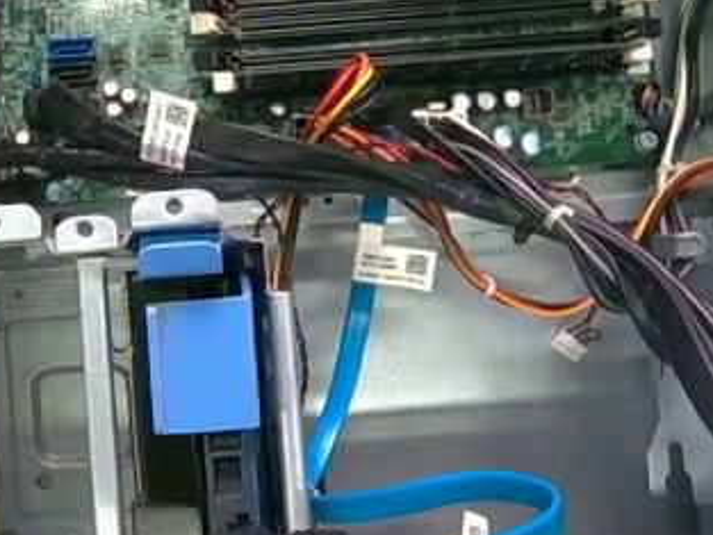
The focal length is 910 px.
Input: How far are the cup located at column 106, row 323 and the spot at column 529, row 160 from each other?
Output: I can't spot any cup.
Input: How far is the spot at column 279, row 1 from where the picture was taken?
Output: 12.3 inches
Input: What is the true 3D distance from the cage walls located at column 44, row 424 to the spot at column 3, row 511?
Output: 1.3 inches
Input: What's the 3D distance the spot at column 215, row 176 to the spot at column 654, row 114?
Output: 6.5 inches
